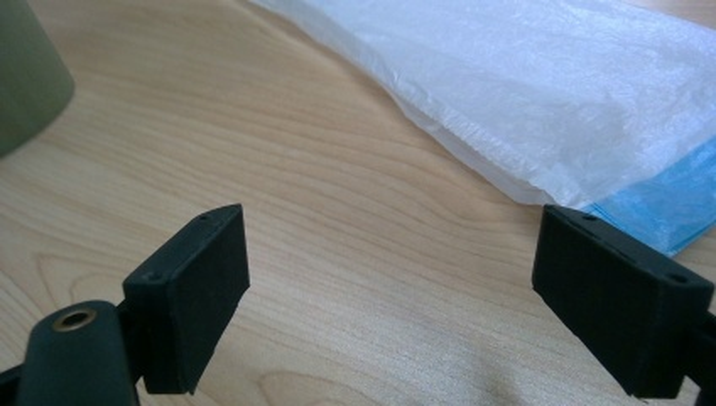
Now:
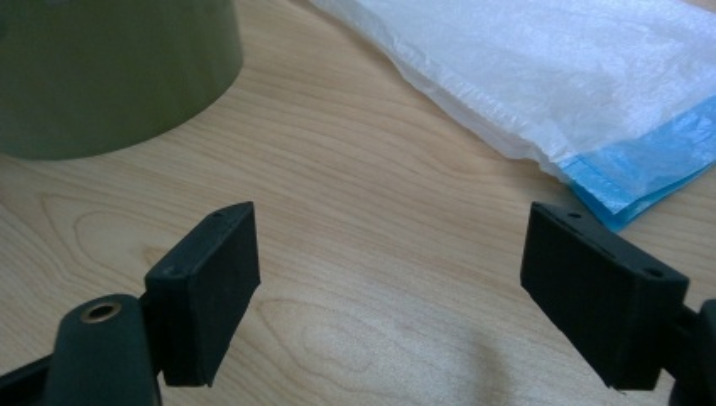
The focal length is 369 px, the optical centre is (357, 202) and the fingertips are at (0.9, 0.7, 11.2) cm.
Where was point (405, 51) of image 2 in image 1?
[406, 88]
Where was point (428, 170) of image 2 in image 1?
[434, 218]
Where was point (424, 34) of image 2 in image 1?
[425, 68]
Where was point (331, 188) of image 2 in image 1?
[334, 242]
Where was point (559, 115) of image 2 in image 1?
[570, 158]
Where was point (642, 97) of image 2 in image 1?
[655, 129]
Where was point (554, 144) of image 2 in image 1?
[567, 192]
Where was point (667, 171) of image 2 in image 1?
[690, 218]
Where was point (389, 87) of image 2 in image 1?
[390, 125]
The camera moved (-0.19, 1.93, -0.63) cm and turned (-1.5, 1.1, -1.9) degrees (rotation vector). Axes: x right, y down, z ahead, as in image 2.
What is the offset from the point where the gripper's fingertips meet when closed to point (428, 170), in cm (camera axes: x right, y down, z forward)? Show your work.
Same point in image 1: (434, 218)
Lens distortion: small
Without the rotation = (434, 218) rotated by (1.5, -1.1, 1.9) degrees = (426, 211)
Parallax in y = 211 - 170 = 41 px
Pixels from centre = 211 - 202 = 9 px
Depth = (focal length × move down - pixels from centre × move ahead) / parallax = (369 × 1.93 - 9 × (-0.63)) / 41 = (712.17 - (-5.67)) / 41 = 717.84 / 41 = 17.5 cm
Right of the camera = (x - centre x) × depth / focal length = (428 - 357) × 17.5 / 369 = 3.4 cm
Down from the camera = (y - centre y) × depth / focal length = (170 - 202) × 17.5 / 369 = -1.5 cm
From the fingertips = (right, down, depth) - fingertips = (3.4, -1.5, 17.5) - (0.9, 0.7, 11.2) = (2.5, -2.2, 6.3) cm
Would the fingertips close on that exact spot? no
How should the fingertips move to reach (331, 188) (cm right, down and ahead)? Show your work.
Same point in image 1: (334, 242)
Lens distortion: small
Without the rotation = (334, 242) rotated by (1.5, -1.1, 1.9) degrees = (326, 231)
Parallax in y = 231 - 188 = 43 px
Pixels from centre = 231 - 202 = 29 px
Depth = (focal length × move down - pixels from centre × move ahead) / parallax = (369 × 1.93 - 29 × (-0.63)) / 43 = (712.17 - (-18.27)) / 43 = 730.44 / 43 = 17.0 cm
Right of the camera = (x - centre x) × depth / focal length = (331 - 357) × 17.0 / 369 = -1.2 cm
Down from the camera = (y - centre y) × depth / focal length = (188 - 202) × 17.0 / 369 = -0.6 cm
From the fingertips = (right, down, depth) - fingertips = (-1.2, -0.6, 17.0) - (0.9, 0.7, 11.2) = (-2.1, -1.3, 5.8) cm
Would the fingertips close on that exact spot? no
